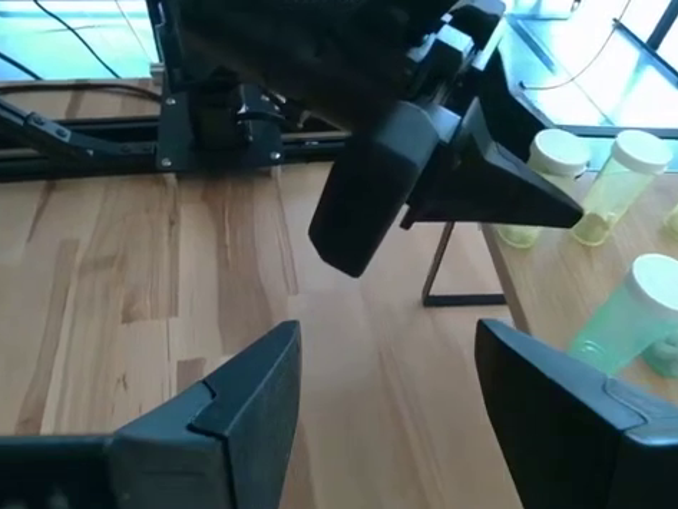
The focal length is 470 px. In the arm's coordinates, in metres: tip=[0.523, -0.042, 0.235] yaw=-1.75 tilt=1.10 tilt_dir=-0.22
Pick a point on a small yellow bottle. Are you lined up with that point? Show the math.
Small yellow bottle: at (640, 152)
Spot straight below the gripper: below the picture
Gap right in the picture ≈ 0.132 m
Gap up in the picture ≈ 0.132 m
Picture right, in the arm's axes = (cos(yaw), sin(yaw)) = (cos(-1.75), sin(-1.75)) = (-0.178, -0.984)
Picture up, in the arm's axes = (-sin(yaw), cos(yaw)) = (0.984, -0.178)
Move = gap right * picture right + gap up * picture up = 0.132 * (-0.178, -0.984) + 0.132 * (0.984, -0.178) = (0.106, -0.153) m
Goal = tip + move = (0.523, -0.042) + (0.106, -0.153) = (0.629, -0.195) m
Distance to move = sqrt(0.106^2 + (-0.153)^2) = 0.186 m
Lined up (within 0.02 m)? 0.186 >= 0.02, so no
